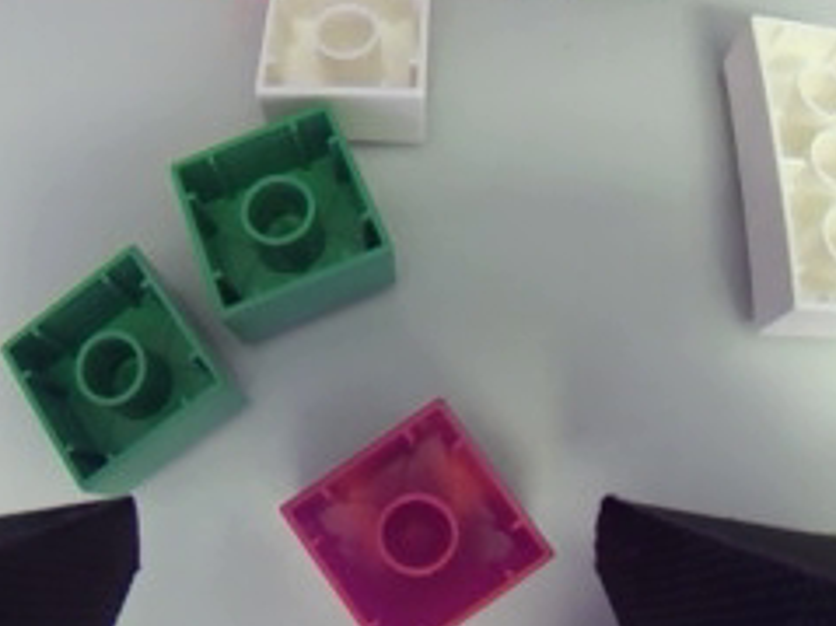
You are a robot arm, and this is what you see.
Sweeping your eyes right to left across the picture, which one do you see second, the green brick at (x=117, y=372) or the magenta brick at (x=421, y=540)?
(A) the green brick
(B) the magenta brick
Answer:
(A) the green brick
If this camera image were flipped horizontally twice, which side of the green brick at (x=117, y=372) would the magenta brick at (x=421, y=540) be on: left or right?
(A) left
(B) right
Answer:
(B) right
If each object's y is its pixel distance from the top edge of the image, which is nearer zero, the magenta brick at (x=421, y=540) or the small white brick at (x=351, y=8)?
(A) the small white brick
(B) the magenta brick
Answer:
(A) the small white brick
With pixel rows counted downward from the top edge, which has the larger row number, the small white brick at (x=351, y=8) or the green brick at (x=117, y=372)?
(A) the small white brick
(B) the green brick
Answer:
(B) the green brick
